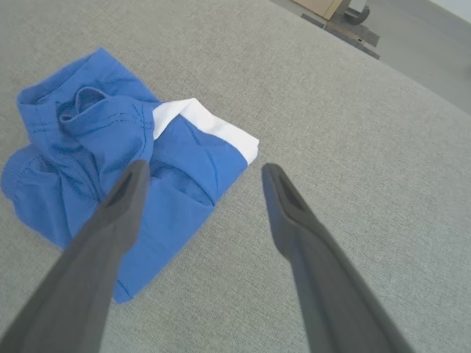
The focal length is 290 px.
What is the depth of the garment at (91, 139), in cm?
20.5
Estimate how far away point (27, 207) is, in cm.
19.4
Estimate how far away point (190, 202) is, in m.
0.204
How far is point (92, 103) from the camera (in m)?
0.209
